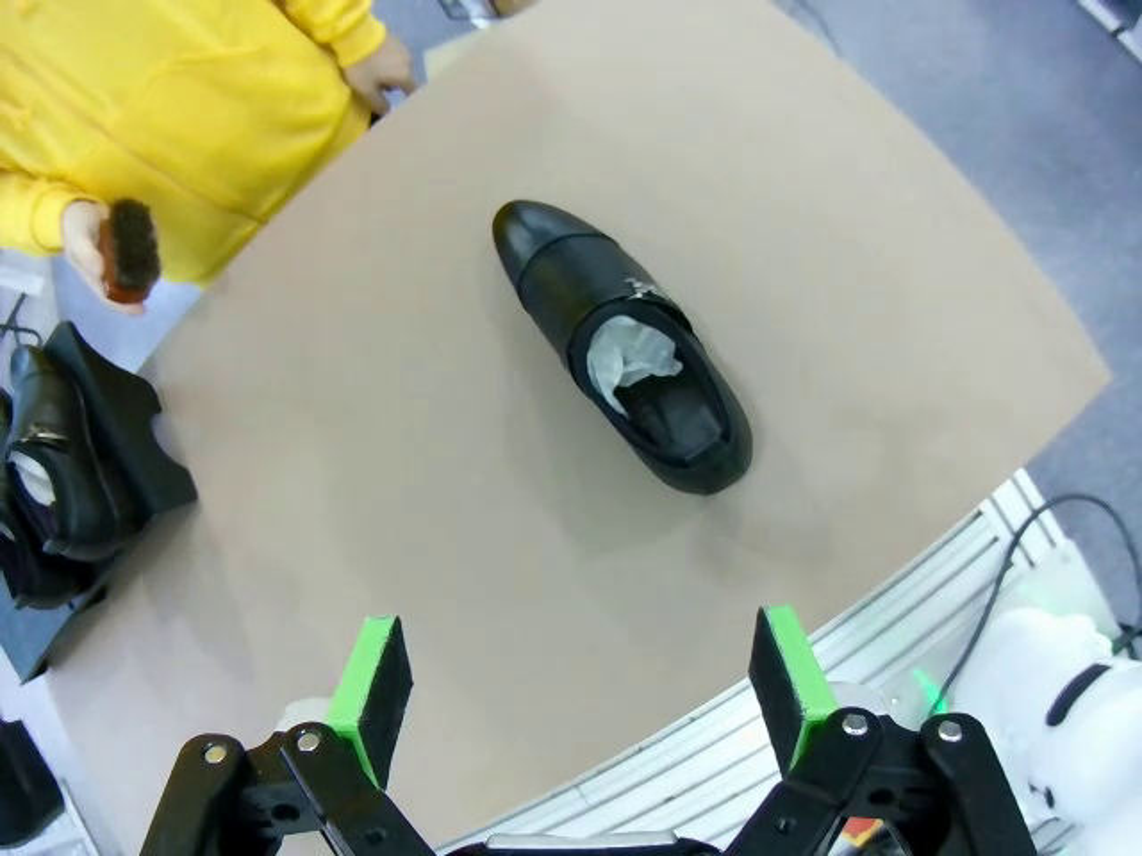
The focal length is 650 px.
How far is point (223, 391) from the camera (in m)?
0.589
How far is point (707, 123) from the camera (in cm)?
48.4
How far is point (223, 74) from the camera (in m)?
0.531
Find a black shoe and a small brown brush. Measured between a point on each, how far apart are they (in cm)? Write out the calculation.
Black shoe: pixel (577, 280), depth ≈ 42.7 cm
Small brown brush: pixel (129, 241), depth ≈ 50.6 cm
Offset across the image ≈ 44.2 cm
Depth offset = 50.6 - 42.7 = 7.9 cm
Straight-line distance = sqrt(offset across the image^2 + depth offset^2) = sqrt(44.2^2 + 7.9^2) = 44.9 cm
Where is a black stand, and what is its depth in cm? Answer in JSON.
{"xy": [120, 402], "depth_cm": 54.4}
